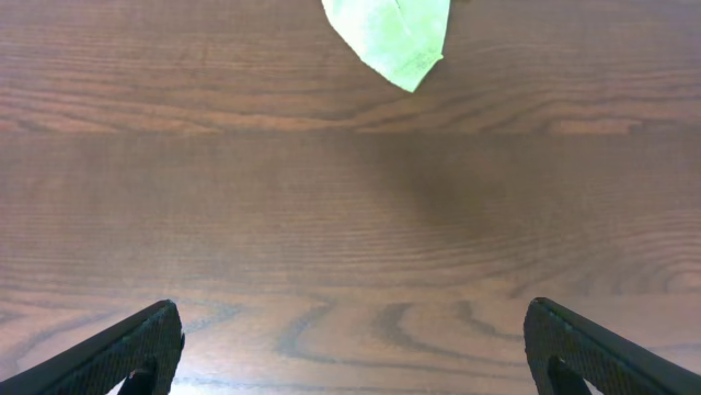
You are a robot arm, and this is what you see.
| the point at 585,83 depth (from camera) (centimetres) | 43 |
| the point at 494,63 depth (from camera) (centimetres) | 43 |
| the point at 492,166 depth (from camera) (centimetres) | 39 |
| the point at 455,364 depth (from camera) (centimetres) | 33 |
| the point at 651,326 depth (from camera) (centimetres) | 35 |
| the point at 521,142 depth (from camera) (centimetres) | 40 |
